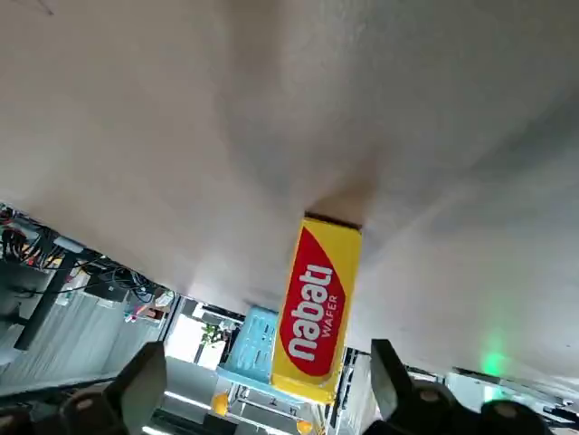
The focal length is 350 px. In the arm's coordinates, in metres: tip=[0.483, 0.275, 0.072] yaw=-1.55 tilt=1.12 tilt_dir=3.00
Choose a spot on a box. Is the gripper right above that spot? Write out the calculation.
Box: pixel (317, 308)
Spot straight below the gripper: (317, 197)
Error right in the image ~ 0.016 m
Error up in the image ~ -0.021 m
Image right, in the arm's axes = (cos(yaw), sin(yaw)) = (cos(-1.55), sin(-1.55)) = (0.021, -1.000)
Image up, in the arm's axes = (-sin(yaw), cos(yaw)) = (1.000, 0.021)
Move = error right * image right + error up * image up = 0.016 * (0.021, -1.000) + (-0.021) * (1.000, 0.021) = (-0.021, -0.016) m
Goal = tip + move = (0.483, 0.275) + (-0.021, -0.016) = (0.462, 0.259) m
Distance to move = sqrt((-0.021)**2 + (-0.016)**2) = 0.026 m
Lined up (within 0.02 m)? 0.026 >= 0.02, so no
